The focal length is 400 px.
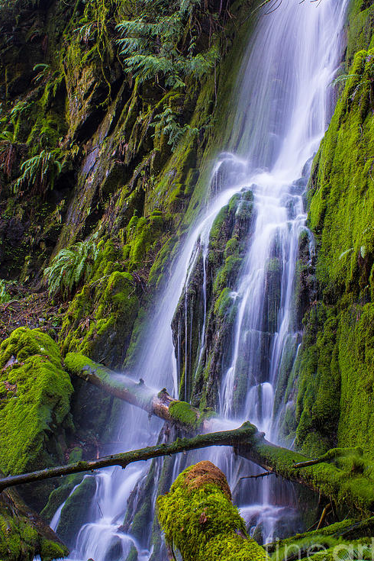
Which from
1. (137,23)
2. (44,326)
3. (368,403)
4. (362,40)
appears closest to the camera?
(368,403)

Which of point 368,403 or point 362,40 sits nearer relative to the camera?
point 368,403

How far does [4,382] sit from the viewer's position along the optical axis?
6.24 metres

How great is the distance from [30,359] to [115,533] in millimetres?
2923

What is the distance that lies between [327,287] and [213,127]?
6.36 metres

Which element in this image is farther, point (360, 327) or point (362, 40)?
point (362, 40)

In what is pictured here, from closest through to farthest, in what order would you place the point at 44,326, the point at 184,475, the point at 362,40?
the point at 184,475 → the point at 362,40 → the point at 44,326

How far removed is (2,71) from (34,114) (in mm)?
3338

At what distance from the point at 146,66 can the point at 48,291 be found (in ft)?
20.4

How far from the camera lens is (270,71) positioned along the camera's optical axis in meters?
9.71

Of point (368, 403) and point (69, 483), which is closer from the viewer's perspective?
point (368, 403)

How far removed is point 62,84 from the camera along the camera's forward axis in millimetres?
14108

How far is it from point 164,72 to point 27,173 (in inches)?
213

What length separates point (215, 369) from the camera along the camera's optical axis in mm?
5240

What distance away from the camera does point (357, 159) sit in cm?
465

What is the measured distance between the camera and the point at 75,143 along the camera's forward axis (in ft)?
41.7

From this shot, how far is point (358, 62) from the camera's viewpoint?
4833mm

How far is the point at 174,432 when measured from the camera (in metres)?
5.00

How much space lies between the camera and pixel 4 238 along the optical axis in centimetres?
1218

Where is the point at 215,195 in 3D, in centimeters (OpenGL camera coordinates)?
(57, 171, -805)

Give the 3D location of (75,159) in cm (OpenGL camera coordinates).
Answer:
(-351, 380, -1243)

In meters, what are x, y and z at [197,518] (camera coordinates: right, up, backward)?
(0.05, -1.13, -1.95)

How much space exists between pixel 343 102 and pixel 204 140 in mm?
4849
